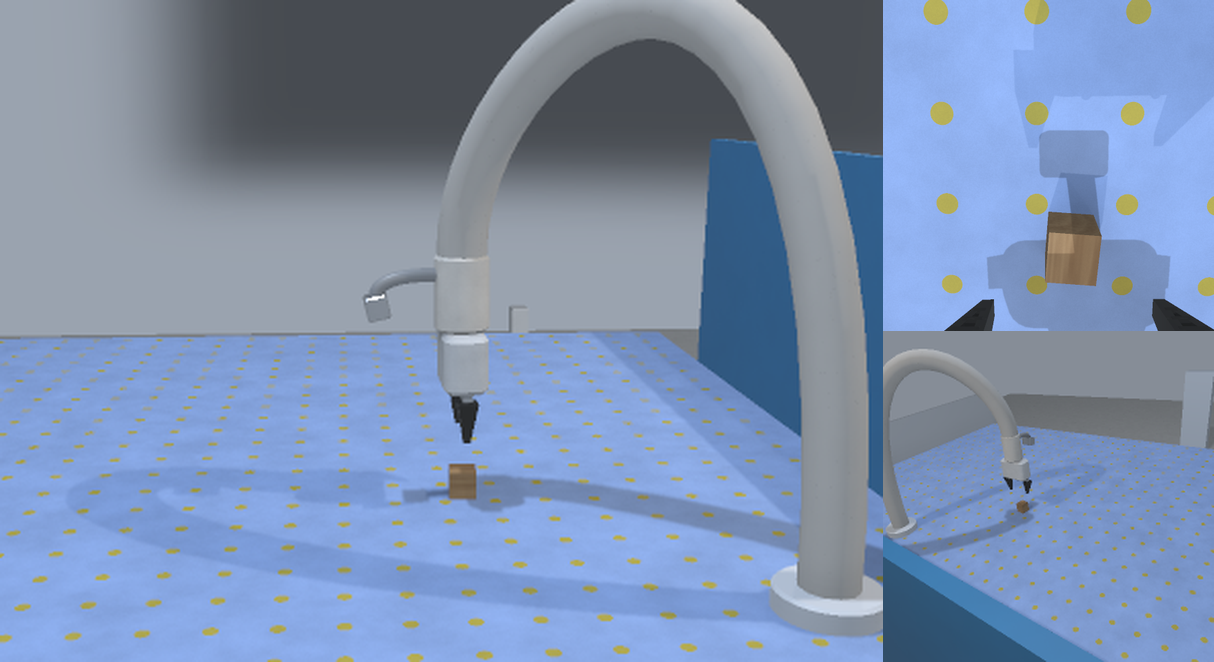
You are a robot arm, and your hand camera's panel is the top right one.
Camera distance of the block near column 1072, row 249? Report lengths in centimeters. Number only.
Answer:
17.1
